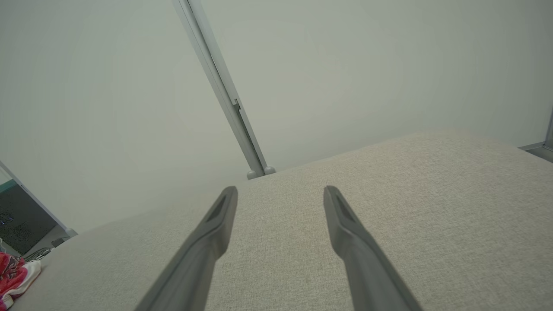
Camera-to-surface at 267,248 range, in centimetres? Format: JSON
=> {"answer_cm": 27.4}
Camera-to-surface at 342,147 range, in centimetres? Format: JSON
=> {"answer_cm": 74.9}
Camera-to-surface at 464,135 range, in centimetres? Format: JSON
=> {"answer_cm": 37.5}
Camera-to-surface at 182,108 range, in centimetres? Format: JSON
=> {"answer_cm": 71.9}
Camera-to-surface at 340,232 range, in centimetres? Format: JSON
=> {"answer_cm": 8.4}
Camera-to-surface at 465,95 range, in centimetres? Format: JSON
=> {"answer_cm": 63.9}
